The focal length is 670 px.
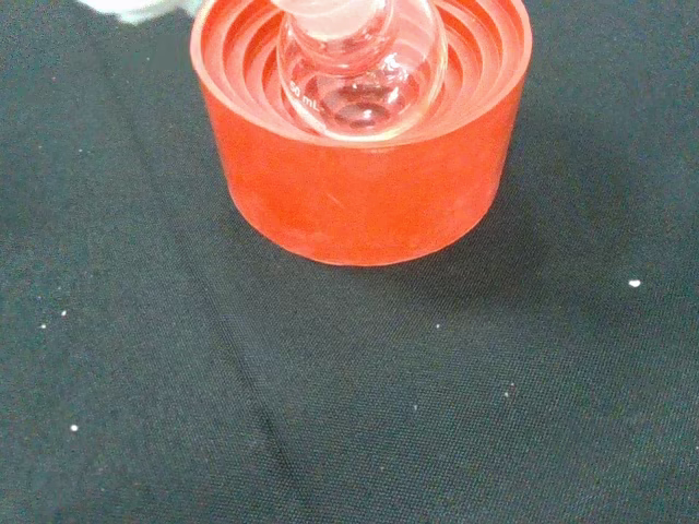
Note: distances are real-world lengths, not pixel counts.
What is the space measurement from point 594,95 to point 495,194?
6.3 cm

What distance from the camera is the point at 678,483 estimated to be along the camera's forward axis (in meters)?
0.160

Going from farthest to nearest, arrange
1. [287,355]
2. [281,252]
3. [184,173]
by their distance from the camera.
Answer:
[184,173]
[281,252]
[287,355]

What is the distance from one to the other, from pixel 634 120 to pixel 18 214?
0.208 meters

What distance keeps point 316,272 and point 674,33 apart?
17.7 centimetres

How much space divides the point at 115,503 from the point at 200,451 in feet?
0.073

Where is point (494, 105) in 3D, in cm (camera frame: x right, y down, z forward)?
(3.6, -4.0, 16.9)

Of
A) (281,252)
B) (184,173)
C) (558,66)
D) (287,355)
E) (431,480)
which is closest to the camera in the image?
(431,480)

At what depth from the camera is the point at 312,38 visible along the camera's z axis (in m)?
0.183

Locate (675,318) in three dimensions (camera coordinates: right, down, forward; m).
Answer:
(0.089, 0.015, 0.186)

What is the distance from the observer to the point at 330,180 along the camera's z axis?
0.565 ft

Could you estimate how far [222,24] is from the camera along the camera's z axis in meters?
0.199

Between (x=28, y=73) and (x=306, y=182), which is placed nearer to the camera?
(x=306, y=182)

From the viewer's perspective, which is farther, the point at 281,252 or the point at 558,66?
the point at 558,66

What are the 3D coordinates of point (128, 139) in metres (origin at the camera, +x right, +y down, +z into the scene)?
(-0.079, -0.044, 0.235)

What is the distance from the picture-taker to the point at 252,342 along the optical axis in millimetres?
186

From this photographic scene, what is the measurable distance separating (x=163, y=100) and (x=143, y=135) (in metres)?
0.019

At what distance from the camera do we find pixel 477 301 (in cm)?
19.1

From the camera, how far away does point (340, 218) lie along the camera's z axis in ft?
0.604

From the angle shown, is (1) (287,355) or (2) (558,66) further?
(2) (558,66)

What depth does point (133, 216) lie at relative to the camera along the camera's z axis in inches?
8.43

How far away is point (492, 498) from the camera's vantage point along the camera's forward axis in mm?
159

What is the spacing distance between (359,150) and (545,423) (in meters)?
0.083
